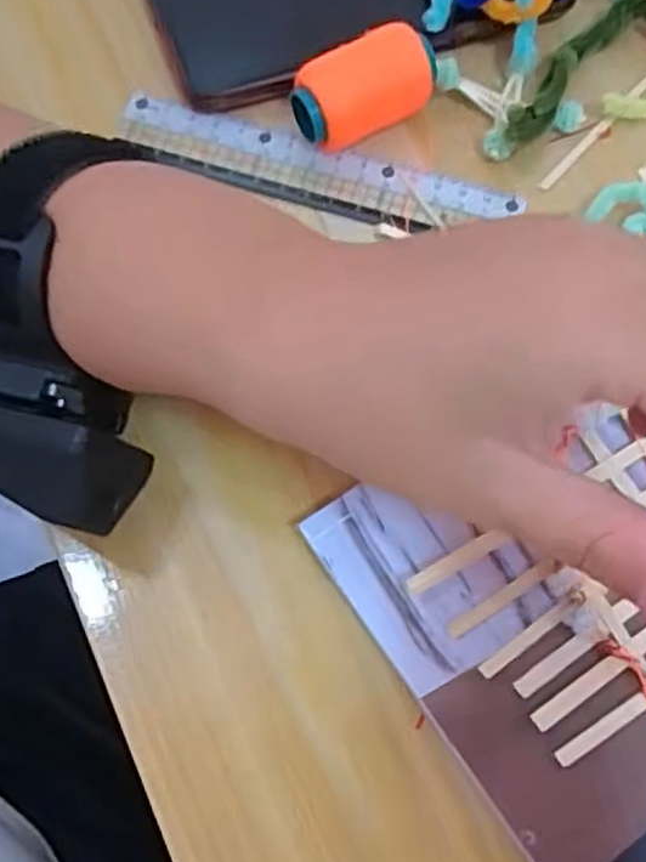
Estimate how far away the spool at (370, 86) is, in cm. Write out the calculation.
Edges: (295, 122), (432, 53)
Actual span ≈ 5.8 cm
Span in pixels = √((432 − 295)² + (122 − 53)²) = 153 px
Focal length ≈ 770 px
Depth = focal length × actual span / span in pixels = 770 × 5.8 / 153 = 29.2 cm
